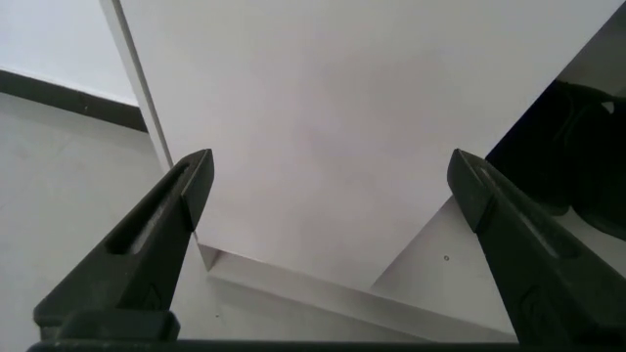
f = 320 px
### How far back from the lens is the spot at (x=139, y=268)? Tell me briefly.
About 0.071 meters from the camera.

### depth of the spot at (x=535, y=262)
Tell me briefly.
About 0.077 meters.

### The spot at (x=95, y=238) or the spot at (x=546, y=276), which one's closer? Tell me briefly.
The spot at (x=546, y=276).

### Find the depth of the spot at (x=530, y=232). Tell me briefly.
Estimated at 0.082 meters.

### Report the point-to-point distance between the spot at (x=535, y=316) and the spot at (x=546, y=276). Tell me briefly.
About 0.011 meters.

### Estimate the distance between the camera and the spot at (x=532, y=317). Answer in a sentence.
It's 0.078 meters away.

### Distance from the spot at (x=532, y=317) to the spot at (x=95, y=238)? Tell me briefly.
~0.679 meters

